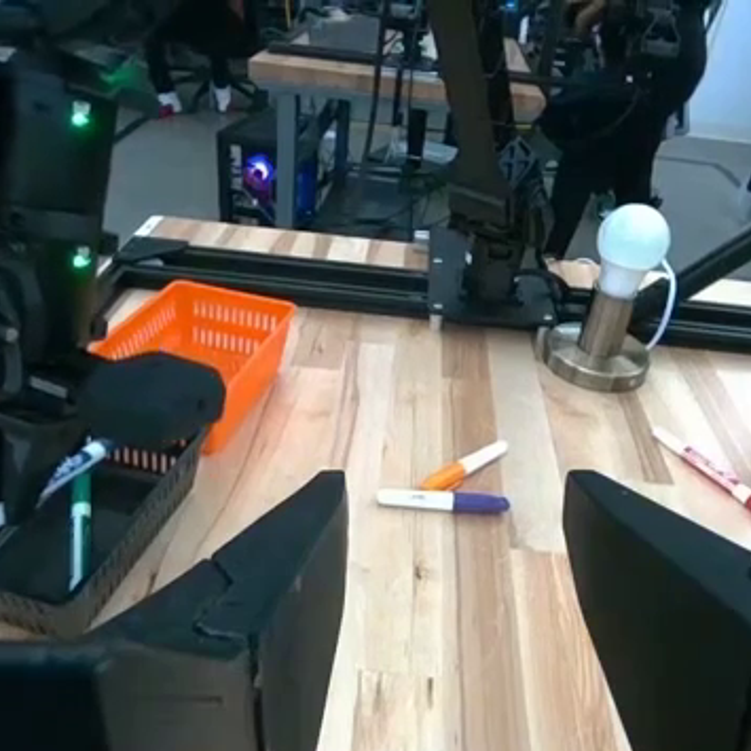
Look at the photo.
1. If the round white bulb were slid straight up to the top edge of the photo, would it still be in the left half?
no
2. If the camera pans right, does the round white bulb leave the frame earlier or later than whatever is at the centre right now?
later
